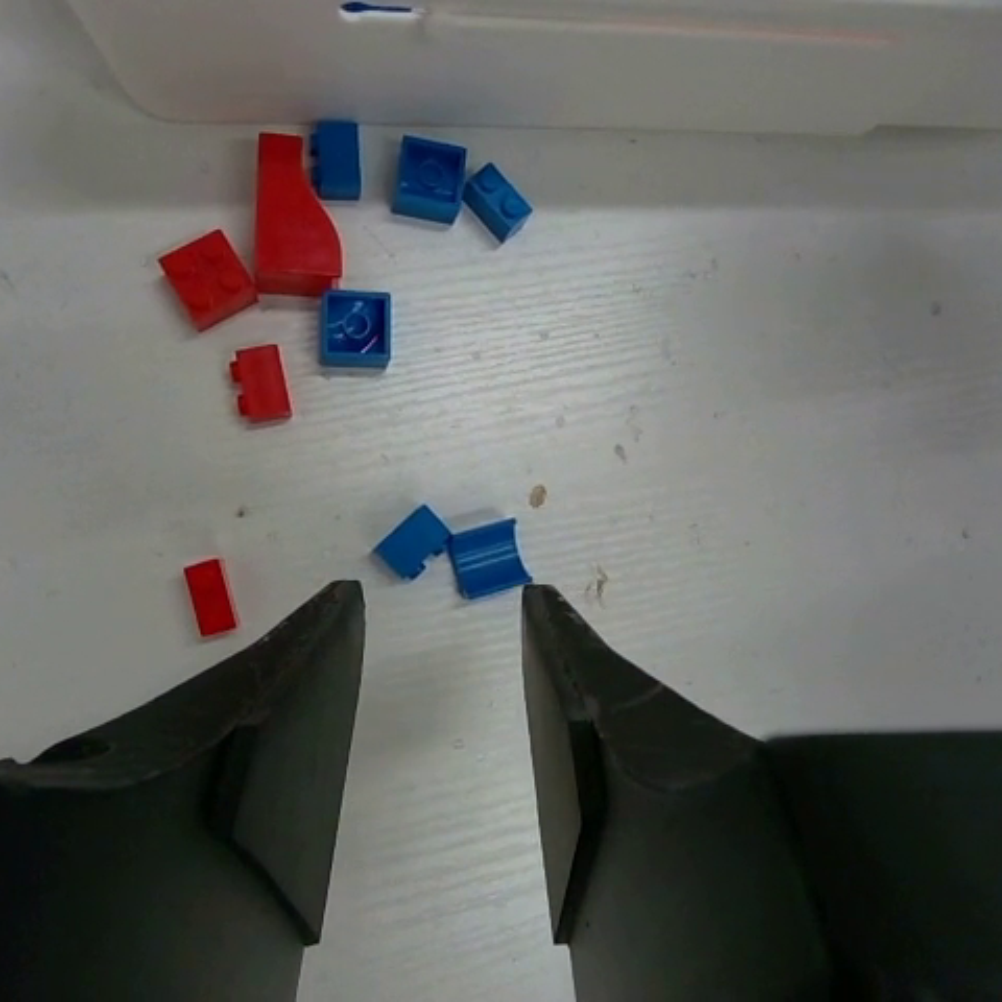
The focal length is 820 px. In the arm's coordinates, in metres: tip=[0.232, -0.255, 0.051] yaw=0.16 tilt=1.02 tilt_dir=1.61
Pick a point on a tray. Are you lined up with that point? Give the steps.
Tray: pixel (648, 84)
Spot straight below the gripper: (422, 603)
Error right in the image ≈ 0.046 m
Error up in the image ≈ 0.118 m
Image right, in the arm's axes = (cos(yaw), sin(yaw)) = (cos(0.16), sin(0.16)) = (0.987, 0.159)
Image up, in the arm's axes = (-sin(yaw), cos(yaw)) = (-0.159, 0.987)
Move = error right * image right + error up * image up = 0.046 * (0.987, 0.159) + 0.118 * (-0.159, 0.987) = (0.027, 0.124) m
New position = tip + move = (0.232, -0.255) + (0.027, 0.124) = (0.259, -0.131) m
Distance to move = sqrt(0.027^2 + 0.124^2) = 0.127 m
Lined up (within 0.02 m)? 0.127 >= 0.02, so no
